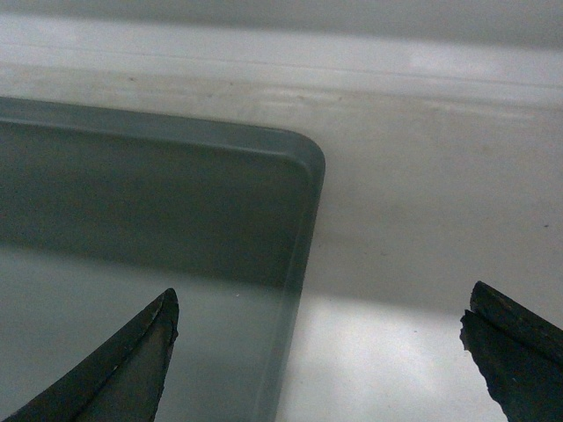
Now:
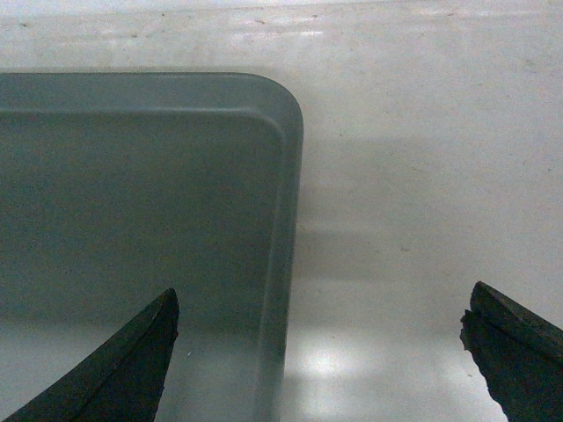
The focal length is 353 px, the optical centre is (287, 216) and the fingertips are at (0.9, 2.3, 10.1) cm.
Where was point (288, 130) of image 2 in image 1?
[314, 171]
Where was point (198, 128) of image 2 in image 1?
[249, 162]
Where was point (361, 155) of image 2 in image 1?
[362, 193]
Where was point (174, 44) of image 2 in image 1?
[238, 104]
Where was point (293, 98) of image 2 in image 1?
[320, 151]
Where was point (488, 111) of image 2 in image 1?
[451, 176]
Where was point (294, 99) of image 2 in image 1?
[321, 152]
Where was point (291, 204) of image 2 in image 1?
[312, 216]
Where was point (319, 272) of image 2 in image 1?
[327, 261]
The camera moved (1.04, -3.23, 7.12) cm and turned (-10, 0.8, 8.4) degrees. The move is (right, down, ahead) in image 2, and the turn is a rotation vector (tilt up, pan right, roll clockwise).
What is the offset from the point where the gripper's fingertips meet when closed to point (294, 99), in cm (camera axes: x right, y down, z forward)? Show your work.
In image 1: (321, 152)
Lens distortion: small, but there's too little parallax to triangulate reliably
Depth by eye ~ 15.2 cm
Right of the camera = (x - centre x) * depth / focal length = (294 - 287) * 15.2 / 353 = 0.3 cm
Down from the camera = (y - centre y) * depth / focal length = (99 - 216) * 15.2 / 353 = -5.0 cm
From the fingertips = (right, down, depth) - fingertips = (0.3, -5.0, 15.2) - (0.9, 2.3, 10.1) = (-0.6, -7.3, 5.1) cm
Would the fingertips close on that exact spot? no
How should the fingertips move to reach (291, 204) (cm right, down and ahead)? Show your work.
In image 1: (312, 216)
Lens distortion: small
Corrected for the turn = (312, 216) rotated by (10, -0.8, -8.4) degrees = (303, 151)
Parallax in y = 151 - 204 = -53 px
Pixels from centre = 151 - 216 = -65 px
Depth = (focal length * move down - pixels from centre * move ahead) / parallax = (353 * (-3.23) - (-65) * 7.12) / (-53) = (-1140.19 - (-462.8)) / (-53) = -677.39 / (-53) = 12.8 cm
Right of the camera = (x - centre x) * depth / focal length = (291 - 287) * 12.8 / 353 = 0.1 cm
Down from the camera = (y - centre y) * depth / focal length = (204 - 216) * 12.8 / 353 = -0.4 cm
From the fingertips = (right, down, depth) - fingertips = (0.1, -0.4, 12.8) - (0.9, 2.3, 10.1) = (-0.8, -2.7, 2.7) cm
Would the fingertips close on that exact spot? no
